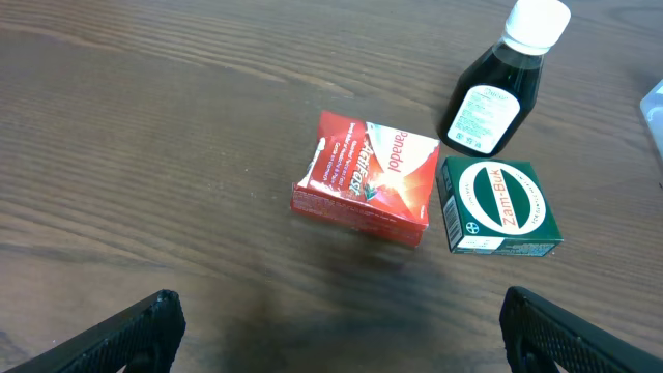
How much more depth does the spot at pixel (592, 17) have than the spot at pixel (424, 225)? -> 214 mm
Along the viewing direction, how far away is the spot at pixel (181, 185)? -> 232 mm
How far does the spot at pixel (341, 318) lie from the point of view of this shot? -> 192 mm
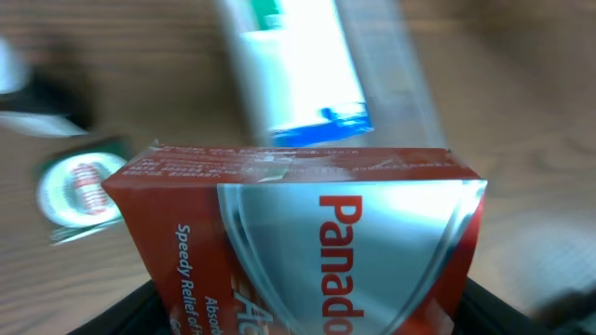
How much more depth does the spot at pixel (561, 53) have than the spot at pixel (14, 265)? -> 219 mm
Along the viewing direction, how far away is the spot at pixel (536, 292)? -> 373 mm
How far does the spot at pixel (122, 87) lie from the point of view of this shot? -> 271 mm
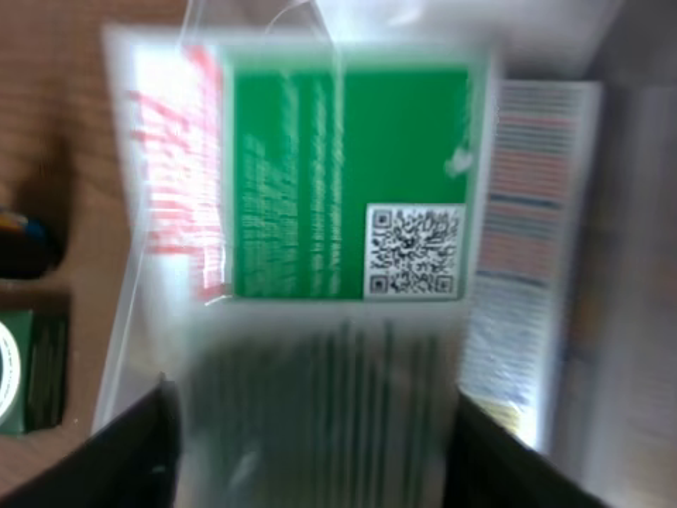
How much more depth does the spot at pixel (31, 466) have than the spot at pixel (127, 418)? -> 165 mm
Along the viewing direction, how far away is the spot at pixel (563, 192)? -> 158 mm
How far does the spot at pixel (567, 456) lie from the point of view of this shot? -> 179 mm
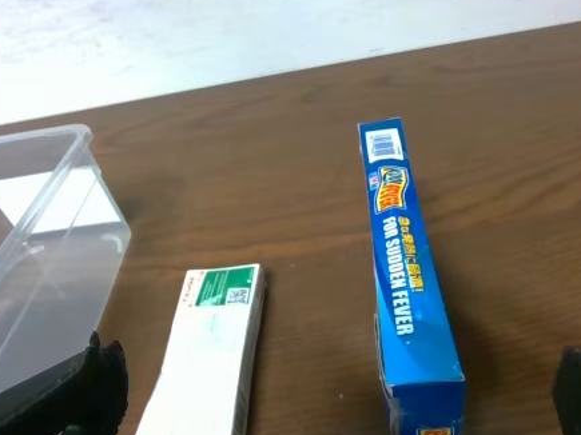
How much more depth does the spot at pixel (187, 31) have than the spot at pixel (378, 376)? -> 320 mm
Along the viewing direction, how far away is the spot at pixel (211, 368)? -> 243 mm
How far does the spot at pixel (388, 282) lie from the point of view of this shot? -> 164 mm
